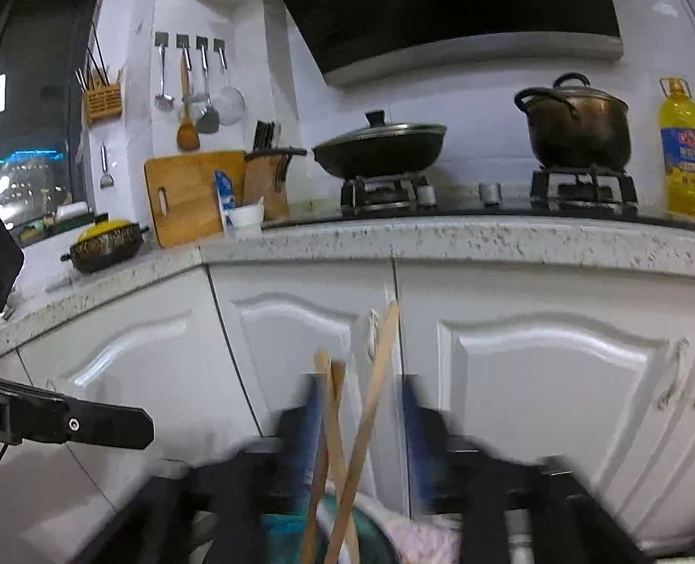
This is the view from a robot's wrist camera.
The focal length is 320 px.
So how far away from us is pixel (573, 163) in this picture?
[A] 248 millimeters [B] 426 millimeters
Answer:
B
Depth to pixel (583, 357), please.
[A] 601 millimeters [B] 1175 millimeters [C] 307 millimeters
Answer:
C
Which would the camera see as farther away: pixel (178, 235) or pixel (286, 314)?
[A] pixel (286, 314) [B] pixel (178, 235)
Answer:
B
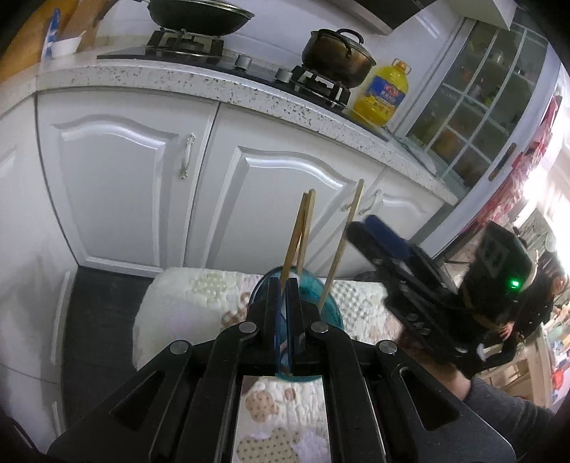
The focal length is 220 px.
So how far away from us is pixel (342, 64) in this picture?
[A] 1469 millimeters [B] 1011 millimeters [C] 696 millimeters [D] 479 millimeters
Answer:
D
Depth to pixel (252, 110), please.
[A] 699 millimeters [B] 365 millimeters
Answer:
B
Which would the camera see as farther away: pixel (424, 275) or pixel (385, 145)?
[A] pixel (385, 145) [B] pixel (424, 275)
Answer:
A
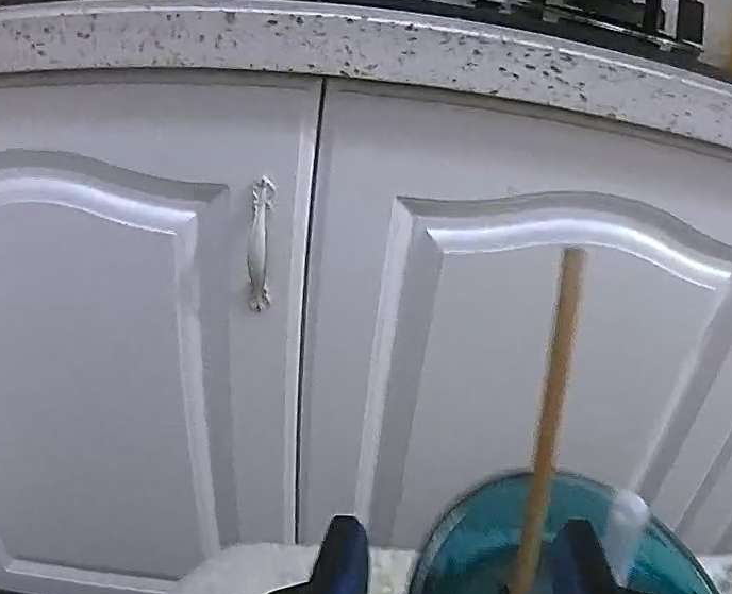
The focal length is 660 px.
So how far away from us is pixel (268, 468) in this picture?
[A] 617 millimeters [B] 888 millimeters [C] 429 millimeters
Answer:
A
Depth to pixel (306, 12), please.
[A] 211 millimeters [B] 727 millimeters [C] 392 millimeters [D] 1350 millimeters
Answer:
C
Which would the camera see as farther away: pixel (126, 201) or pixel (450, 461)?
[A] pixel (126, 201) [B] pixel (450, 461)
Answer:
B
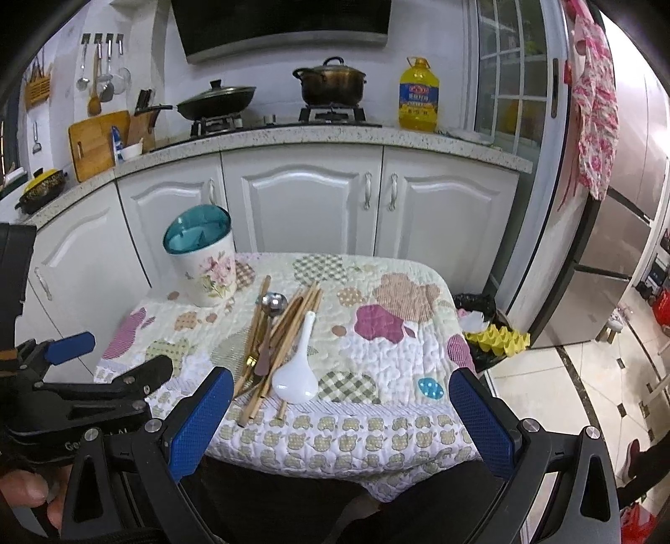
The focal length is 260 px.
So how far away from us is pixel (201, 440) in this picture?
[A] 78 millimeters [B] 42 millimeters
Answer:
A
Depth to pixel (464, 241), please.
[A] 762 millimeters [B] 1312 millimeters
Answer:
A
Which would the camera see as farther away: pixel (279, 173) or pixel (546, 406)?
[A] pixel (279, 173) [B] pixel (546, 406)
Answer:
B
